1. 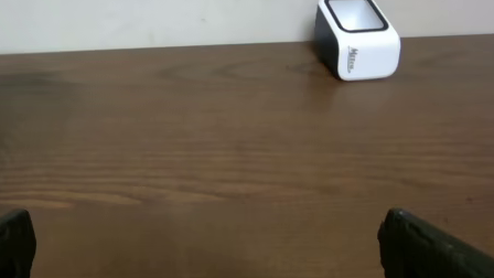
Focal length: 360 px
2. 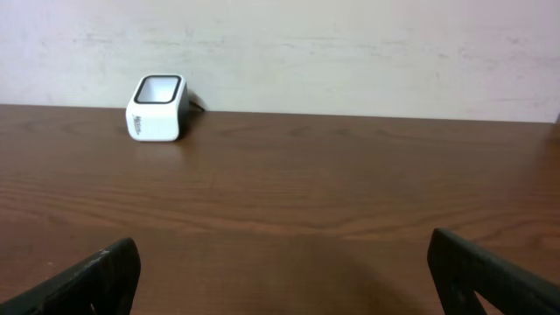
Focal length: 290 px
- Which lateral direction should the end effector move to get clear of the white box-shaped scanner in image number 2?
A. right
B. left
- A
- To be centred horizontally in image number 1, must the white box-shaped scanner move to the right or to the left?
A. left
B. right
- A
